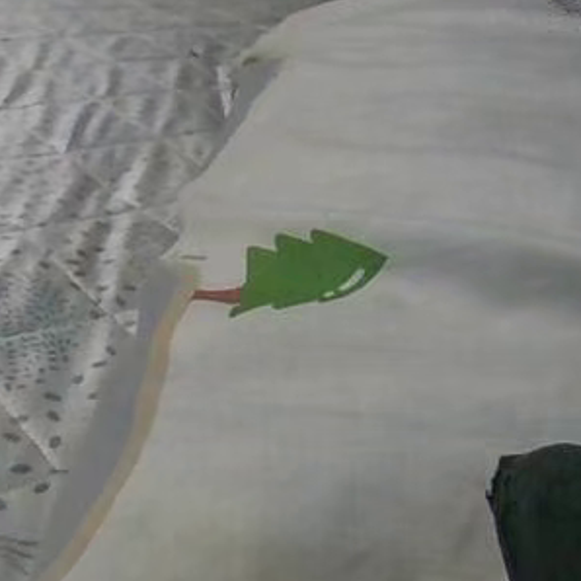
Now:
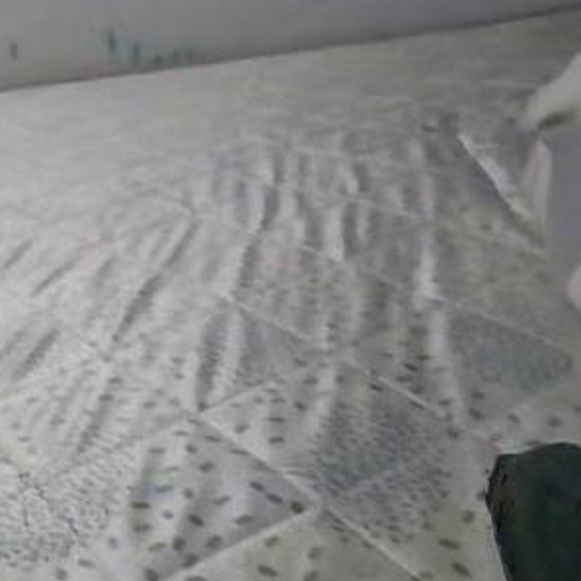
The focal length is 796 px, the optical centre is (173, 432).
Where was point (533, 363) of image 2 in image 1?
hidden
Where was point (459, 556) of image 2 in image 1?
[56, 407]
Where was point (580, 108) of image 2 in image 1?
[262, 54]
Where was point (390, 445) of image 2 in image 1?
[37, 313]
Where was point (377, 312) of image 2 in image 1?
[73, 203]
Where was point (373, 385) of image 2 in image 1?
[43, 262]
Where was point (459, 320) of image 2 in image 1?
[141, 224]
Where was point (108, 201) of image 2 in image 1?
out of view
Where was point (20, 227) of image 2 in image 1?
out of view
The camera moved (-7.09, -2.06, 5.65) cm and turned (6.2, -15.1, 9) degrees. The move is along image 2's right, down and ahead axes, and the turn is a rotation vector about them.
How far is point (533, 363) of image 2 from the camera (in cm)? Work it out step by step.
In image 1: hidden, so can't triangulate
Estimated depth ~ 43.6 cm
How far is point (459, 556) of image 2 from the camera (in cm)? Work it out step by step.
In image 1: (56, 407)
Lens distortion: small
With the camera's turn undone = (56, 407) rotated by (-6.2, 15.1, -9) degrees = (271, 495)
Disparity in x = 271 - 459 = -188 px
Pixels from centre = 271 - 173 = 98 px
Depth = (focal length * move right - pixels from centre * move ahead) / disparity = (796 * (-7.09) - 98 * 5.65) / (-188) = (-5643.64 - 553.7) / (-188) = -6197.34 / (-188) = 33.0 cm
